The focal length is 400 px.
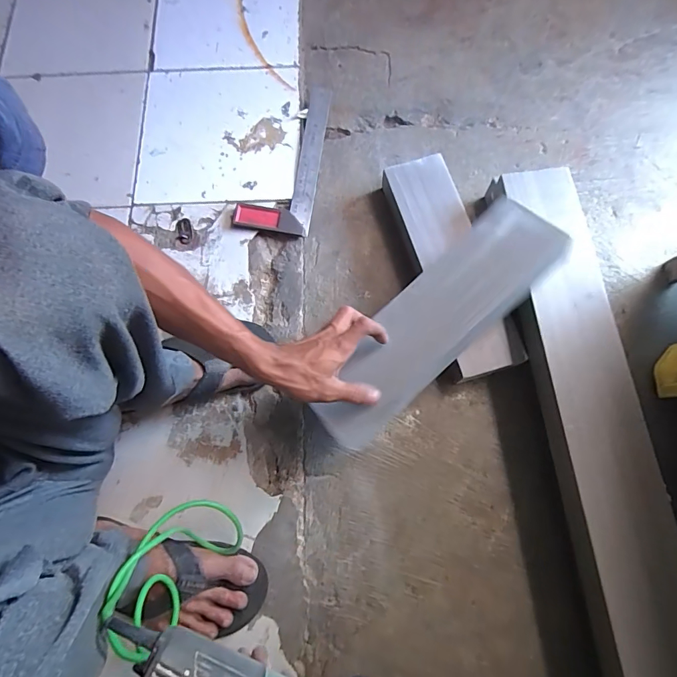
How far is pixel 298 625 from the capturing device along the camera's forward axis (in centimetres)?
53.5

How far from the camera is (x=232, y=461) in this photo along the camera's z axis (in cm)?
58.7

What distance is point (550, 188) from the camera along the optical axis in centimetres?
58.4

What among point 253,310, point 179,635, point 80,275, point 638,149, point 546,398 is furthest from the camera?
point 638,149

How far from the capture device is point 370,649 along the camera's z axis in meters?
0.525

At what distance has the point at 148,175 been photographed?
719 mm

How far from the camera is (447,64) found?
783mm

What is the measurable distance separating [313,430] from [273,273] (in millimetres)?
267

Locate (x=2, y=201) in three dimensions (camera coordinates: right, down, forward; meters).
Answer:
(-0.162, -0.066, 0.195)

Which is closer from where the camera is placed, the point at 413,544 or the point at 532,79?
the point at 413,544

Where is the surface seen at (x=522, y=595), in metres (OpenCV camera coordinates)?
(0.245, 0.341, 0.536)

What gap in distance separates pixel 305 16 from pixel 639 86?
2.160 feet

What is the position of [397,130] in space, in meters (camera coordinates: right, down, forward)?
(0.110, -0.387, 0.750)

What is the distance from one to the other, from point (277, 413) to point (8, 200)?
0.456 meters

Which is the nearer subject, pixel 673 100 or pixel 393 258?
pixel 393 258

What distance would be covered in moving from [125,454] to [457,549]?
491 millimetres

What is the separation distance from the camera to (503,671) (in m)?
0.508

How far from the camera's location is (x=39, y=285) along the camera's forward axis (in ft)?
0.641

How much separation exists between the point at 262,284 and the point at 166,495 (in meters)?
0.348

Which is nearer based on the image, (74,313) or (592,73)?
(74,313)

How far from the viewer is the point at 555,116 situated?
73.9cm

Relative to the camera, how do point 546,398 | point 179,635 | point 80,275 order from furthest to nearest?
1. point 546,398
2. point 179,635
3. point 80,275

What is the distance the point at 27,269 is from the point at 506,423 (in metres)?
0.590
